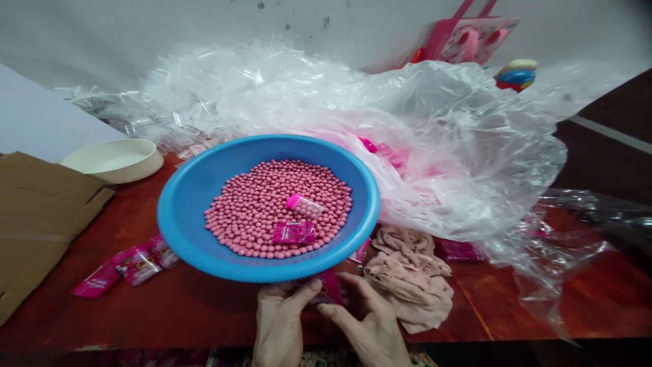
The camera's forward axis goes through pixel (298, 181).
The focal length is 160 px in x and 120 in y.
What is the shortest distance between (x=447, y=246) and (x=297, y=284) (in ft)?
0.88

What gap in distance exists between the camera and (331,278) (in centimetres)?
20.0

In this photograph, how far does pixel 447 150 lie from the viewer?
296 millimetres

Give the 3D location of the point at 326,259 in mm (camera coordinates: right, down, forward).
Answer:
(31, 116, 180)

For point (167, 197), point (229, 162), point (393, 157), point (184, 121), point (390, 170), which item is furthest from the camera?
point (184, 121)

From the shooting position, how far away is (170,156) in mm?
457

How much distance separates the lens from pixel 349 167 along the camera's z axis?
300mm

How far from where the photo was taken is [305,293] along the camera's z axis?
7.55 inches

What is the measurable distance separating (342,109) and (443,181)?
0.867ft

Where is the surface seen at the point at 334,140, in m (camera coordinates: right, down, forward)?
(0.069, -0.109, 0.313)

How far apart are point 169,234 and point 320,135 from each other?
31.8 centimetres

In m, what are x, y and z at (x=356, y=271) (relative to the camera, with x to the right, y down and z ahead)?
(0.095, 0.196, 0.266)

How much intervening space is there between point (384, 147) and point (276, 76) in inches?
15.84

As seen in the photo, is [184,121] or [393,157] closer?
[393,157]

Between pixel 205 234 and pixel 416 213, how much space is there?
1.095 ft

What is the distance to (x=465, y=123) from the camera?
0.24 meters

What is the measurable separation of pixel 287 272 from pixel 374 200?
16.8 centimetres

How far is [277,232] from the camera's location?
0.26 metres

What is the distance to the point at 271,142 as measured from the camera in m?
0.34

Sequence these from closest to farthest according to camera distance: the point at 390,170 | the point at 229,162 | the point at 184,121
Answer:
the point at 390,170, the point at 229,162, the point at 184,121

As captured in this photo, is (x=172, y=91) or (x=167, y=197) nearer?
(x=167, y=197)

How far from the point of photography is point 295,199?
0.970 feet
